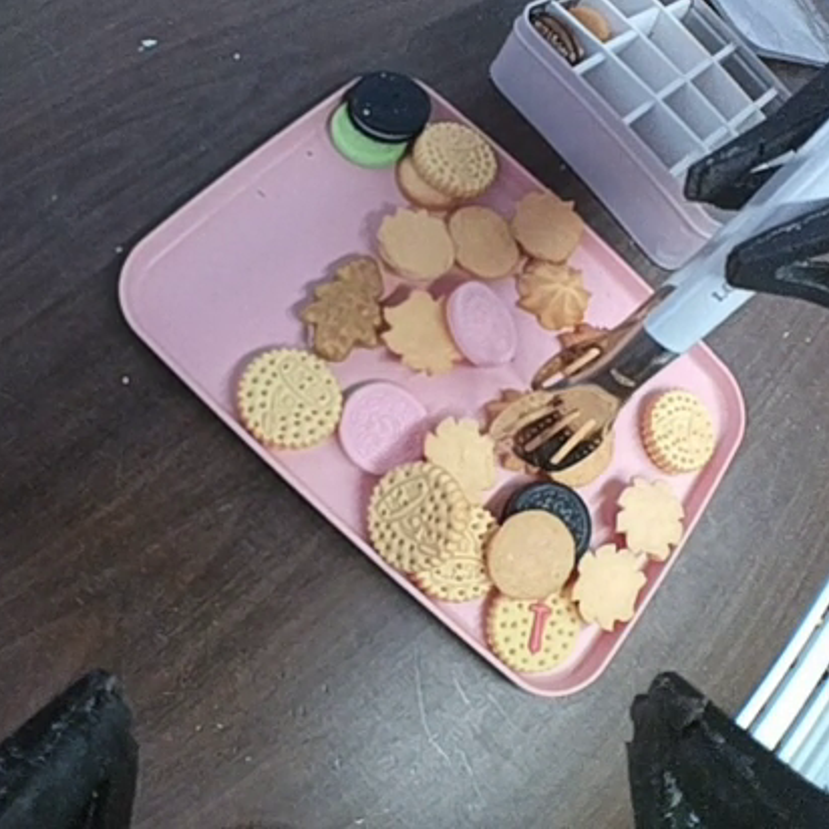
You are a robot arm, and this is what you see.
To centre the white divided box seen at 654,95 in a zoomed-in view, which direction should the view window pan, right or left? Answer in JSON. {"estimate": "right"}
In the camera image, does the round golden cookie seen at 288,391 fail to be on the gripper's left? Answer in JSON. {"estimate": "no"}
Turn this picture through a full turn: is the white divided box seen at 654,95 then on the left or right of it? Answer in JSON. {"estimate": "right"}
